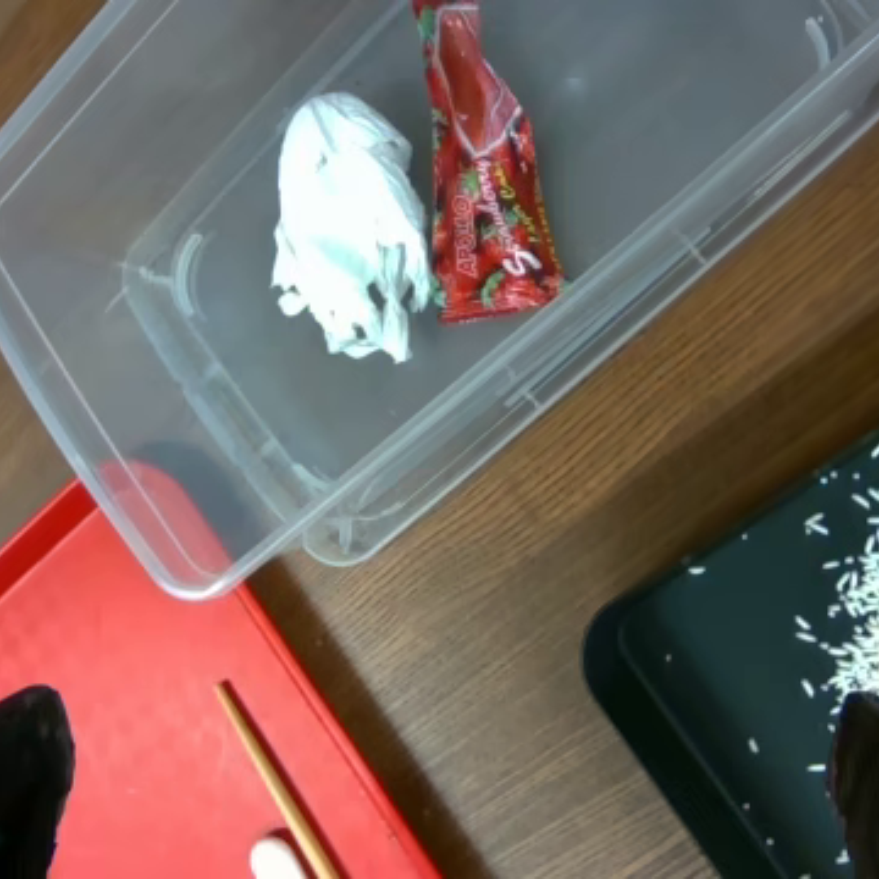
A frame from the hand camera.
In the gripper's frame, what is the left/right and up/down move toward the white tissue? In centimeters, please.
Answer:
4.3 cm to the left, 1.3 cm up
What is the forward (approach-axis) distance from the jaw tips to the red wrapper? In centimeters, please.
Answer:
Around 25.5 cm
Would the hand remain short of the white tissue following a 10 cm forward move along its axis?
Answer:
Yes
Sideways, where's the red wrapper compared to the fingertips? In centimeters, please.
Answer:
1.1 cm to the right
